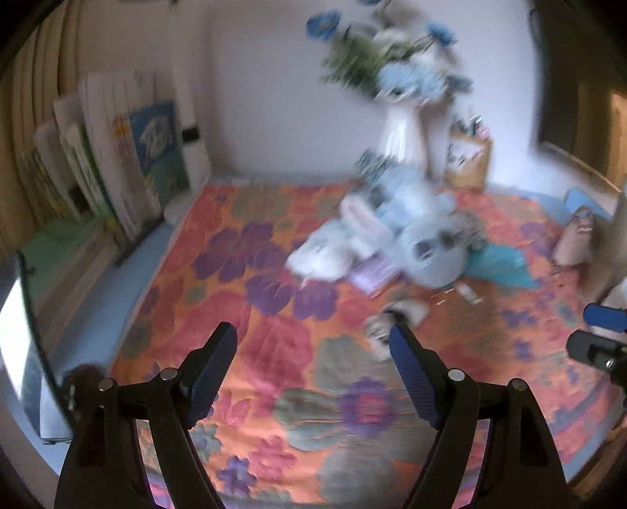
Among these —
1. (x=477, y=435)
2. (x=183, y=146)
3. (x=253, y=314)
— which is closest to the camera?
(x=477, y=435)

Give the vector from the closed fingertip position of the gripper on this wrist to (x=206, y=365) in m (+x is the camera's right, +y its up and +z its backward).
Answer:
(-0.038, -0.003, 0.054)

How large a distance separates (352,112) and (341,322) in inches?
14.59

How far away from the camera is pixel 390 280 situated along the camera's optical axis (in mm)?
211

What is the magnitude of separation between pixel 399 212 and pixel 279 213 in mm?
174

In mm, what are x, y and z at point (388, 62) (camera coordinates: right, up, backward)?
(115, 295, -250)

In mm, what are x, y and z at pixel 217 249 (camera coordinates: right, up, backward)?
(-112, 14, -274)

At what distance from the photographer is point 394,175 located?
0.719 ft

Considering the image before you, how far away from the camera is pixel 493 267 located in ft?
0.72

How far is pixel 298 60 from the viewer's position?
1.016ft

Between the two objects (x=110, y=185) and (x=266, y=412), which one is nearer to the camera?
(x=266, y=412)

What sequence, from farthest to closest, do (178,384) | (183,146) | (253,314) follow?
(183,146), (253,314), (178,384)

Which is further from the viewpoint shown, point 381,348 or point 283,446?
point 381,348

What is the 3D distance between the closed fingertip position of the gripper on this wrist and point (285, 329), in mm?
66

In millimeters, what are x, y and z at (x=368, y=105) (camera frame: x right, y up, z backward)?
(105, 282, -360)

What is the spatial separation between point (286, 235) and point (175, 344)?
176 mm

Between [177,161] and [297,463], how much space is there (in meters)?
0.51

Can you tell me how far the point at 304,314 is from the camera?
201 millimetres

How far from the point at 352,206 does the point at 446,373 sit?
176mm

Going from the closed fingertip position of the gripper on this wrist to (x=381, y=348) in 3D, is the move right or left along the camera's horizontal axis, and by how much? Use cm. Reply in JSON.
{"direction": "right", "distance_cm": 5.0}

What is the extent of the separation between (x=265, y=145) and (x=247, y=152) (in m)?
0.04

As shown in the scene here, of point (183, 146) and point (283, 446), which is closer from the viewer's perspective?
point (283, 446)

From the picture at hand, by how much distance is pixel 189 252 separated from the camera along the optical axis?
0.27 meters

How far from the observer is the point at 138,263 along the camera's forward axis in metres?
0.28

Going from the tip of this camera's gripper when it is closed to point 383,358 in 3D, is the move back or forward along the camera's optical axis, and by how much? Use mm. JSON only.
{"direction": "forward", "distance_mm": 32}

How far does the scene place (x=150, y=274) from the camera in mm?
257

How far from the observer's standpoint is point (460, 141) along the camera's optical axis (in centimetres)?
33.4
